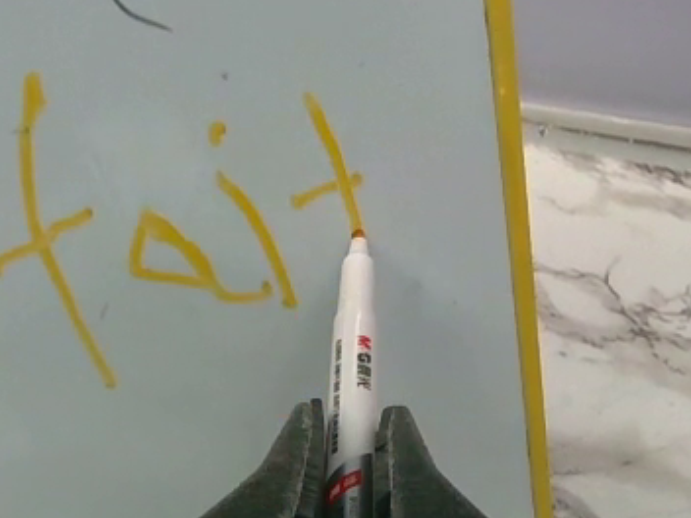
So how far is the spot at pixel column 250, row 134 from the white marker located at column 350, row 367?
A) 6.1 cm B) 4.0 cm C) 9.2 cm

A

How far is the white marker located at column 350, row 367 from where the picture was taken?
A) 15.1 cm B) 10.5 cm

A

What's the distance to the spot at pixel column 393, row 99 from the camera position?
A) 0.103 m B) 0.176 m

B

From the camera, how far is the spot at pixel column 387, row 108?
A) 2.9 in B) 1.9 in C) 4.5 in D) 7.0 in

D

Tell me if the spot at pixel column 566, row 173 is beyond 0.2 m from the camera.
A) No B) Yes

B

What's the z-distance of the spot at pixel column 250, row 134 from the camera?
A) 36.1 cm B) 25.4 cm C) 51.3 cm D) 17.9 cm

D

